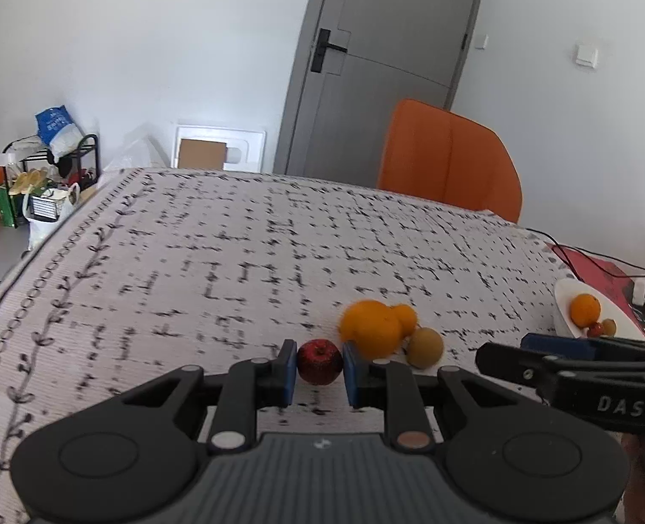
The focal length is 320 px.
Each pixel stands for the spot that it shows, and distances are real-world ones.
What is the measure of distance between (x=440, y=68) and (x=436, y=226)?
1.505 metres

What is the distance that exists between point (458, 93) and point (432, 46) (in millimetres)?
299

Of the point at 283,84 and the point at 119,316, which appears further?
the point at 283,84

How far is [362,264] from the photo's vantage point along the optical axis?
277 millimetres

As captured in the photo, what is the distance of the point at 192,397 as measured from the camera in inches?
3.07

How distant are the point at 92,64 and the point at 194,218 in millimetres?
1655

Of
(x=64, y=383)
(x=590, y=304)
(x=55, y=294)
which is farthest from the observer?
(x=590, y=304)

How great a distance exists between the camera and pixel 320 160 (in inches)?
63.33

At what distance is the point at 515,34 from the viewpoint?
965mm

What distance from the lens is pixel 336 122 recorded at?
1511 mm

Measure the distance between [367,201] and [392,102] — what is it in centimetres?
134.5

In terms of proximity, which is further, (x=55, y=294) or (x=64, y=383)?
(x=55, y=294)

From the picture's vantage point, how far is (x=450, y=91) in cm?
147.0

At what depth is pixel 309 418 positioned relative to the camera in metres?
0.151

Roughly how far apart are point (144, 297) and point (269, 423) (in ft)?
0.389

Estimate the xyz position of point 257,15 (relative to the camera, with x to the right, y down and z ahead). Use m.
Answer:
(-0.305, -1.174, 1.140)

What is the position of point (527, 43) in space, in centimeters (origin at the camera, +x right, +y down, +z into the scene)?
(89.0, -96.4, 90.6)

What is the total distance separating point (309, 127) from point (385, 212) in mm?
1284

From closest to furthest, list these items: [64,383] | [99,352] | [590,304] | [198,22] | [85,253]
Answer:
1. [64,383]
2. [99,352]
3. [85,253]
4. [590,304]
5. [198,22]

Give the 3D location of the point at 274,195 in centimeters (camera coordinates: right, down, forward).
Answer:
(-5.7, -7.8, 36.5)

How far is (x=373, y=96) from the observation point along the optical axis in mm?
1454

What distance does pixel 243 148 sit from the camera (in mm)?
1499

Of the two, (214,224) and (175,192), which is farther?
(175,192)
